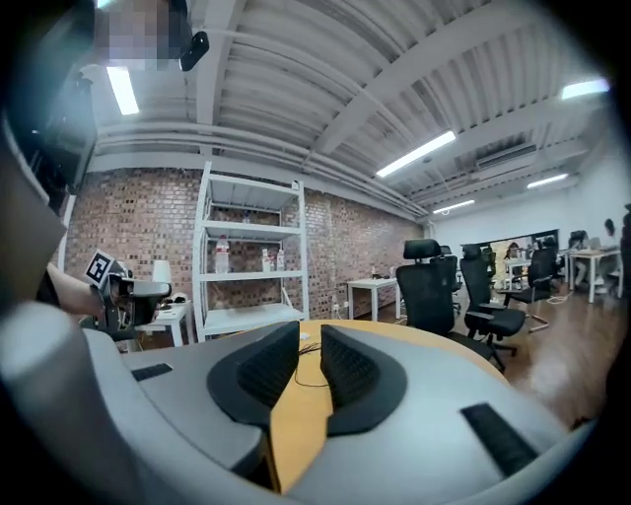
Question: Q: distance between the spot at (355, 262) and the spot at (274, 127), in feet?
Answer: About 8.0 ft

Question: How far apart, point to point, are the spot at (441, 226) and the spot at (279, 204), in feet?
Answer: About 14.4 ft

Question: From the viewpoint of this shot, is the spot at (384, 132) under 3 ft away? (yes/no)
Answer: No

Question: distance from camera to the spot at (355, 262), in feet?
Answer: About 8.5 ft

Question: Depth of the spot at (441, 226) minus depth of the spot at (248, 252), in feet?
Answer: About 5.8 ft

Question: Tell me the distance from the viewpoint to the spot at (394, 316). [feet]
Answer: About 7.7 ft

Question: Determine whether the spot at (279, 204) is located at a distance greater than 4 ft from the camera. (yes/no)
Answer: Yes

Question: Please determine how far apart the spot at (394, 316) and the spot at (384, 132) are. [feet]
Answer: About 9.8 ft

